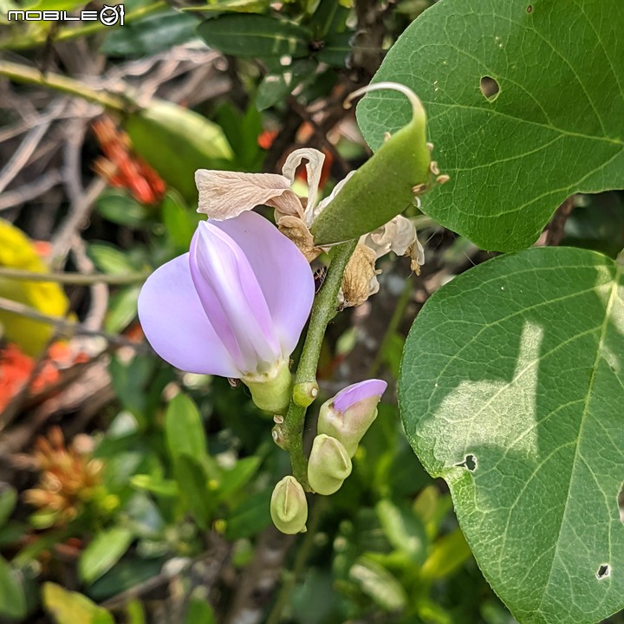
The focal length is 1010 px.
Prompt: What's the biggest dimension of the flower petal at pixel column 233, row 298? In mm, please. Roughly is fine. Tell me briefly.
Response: Roughly 26 millimetres.

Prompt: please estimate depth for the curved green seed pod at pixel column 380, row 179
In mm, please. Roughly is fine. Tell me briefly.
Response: About 155 millimetres.

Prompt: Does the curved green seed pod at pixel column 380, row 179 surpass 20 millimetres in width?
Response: No

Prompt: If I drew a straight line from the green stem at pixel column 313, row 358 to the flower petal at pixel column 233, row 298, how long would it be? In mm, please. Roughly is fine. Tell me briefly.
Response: 16 millimetres

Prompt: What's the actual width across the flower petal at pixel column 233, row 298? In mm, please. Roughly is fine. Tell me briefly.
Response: That'd be about 10 millimetres.

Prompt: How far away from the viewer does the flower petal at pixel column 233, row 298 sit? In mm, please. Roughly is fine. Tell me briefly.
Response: The flower petal at pixel column 233, row 298 sits about 163 millimetres away.

